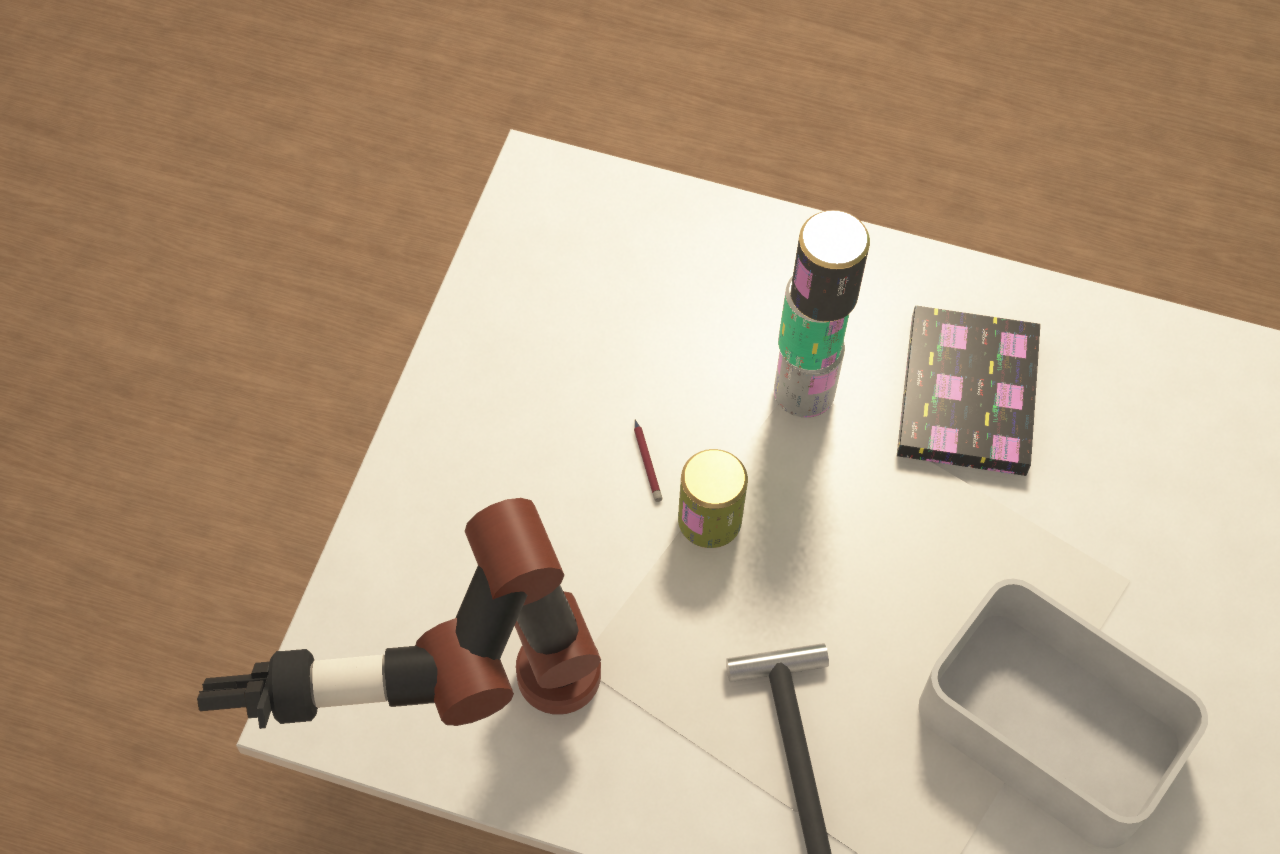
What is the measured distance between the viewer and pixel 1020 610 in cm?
196.9

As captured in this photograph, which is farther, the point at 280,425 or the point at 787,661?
the point at 280,425

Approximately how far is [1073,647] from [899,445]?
30.7cm

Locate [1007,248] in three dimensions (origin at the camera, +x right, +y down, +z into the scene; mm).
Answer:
(700, -340, 3395)

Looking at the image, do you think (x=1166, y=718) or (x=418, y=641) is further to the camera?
(x=1166, y=718)

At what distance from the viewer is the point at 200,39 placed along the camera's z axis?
361.9 centimetres

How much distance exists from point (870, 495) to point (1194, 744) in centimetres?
45.8

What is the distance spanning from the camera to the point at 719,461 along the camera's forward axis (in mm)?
1970

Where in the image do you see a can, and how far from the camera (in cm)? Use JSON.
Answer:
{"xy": [829, 265], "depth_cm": 183.7}

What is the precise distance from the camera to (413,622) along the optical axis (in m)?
1.993

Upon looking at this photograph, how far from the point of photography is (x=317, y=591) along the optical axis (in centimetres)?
200.9

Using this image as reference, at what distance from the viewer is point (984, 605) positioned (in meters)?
1.912

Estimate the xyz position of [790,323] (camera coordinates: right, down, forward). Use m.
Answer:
(0.166, -0.114, 1.966)

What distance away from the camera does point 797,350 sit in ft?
6.551

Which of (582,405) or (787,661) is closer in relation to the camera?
(787,661)

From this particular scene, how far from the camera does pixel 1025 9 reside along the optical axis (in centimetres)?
368.9

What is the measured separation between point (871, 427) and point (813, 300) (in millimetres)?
277

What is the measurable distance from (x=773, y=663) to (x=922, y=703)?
0.166m
